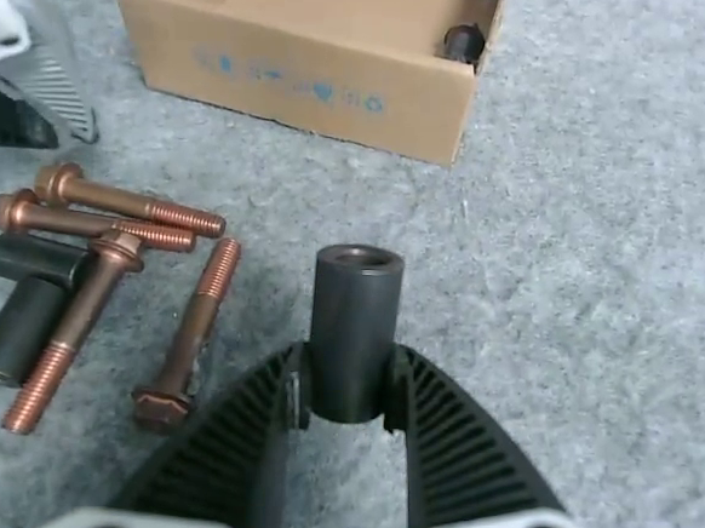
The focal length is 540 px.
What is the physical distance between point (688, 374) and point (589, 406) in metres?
0.04

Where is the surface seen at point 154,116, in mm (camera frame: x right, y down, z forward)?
(-91, -68, 256)

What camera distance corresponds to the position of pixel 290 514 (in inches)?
6.44

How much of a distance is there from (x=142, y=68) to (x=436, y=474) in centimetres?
23.3

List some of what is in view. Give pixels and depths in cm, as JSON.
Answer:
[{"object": "box", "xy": [303, 72], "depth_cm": 22.3}, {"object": "bolts", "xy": [109, 201], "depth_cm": 21.8}]

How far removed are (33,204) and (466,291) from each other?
0.17 meters

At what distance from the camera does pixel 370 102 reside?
0.22 meters

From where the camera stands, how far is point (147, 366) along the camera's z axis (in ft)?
0.62

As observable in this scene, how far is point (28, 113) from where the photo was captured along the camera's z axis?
0.18 meters

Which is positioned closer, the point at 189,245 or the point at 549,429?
the point at 549,429

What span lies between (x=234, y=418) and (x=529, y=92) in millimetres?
237

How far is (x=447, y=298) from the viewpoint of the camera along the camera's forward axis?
20.5 cm

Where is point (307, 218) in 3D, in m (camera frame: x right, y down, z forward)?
(-0.019, -0.019, 0.225)

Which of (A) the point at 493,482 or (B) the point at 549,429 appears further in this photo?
(B) the point at 549,429

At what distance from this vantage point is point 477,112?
262 millimetres

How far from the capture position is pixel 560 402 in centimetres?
18.2

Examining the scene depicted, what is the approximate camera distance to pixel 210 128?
0.830ft
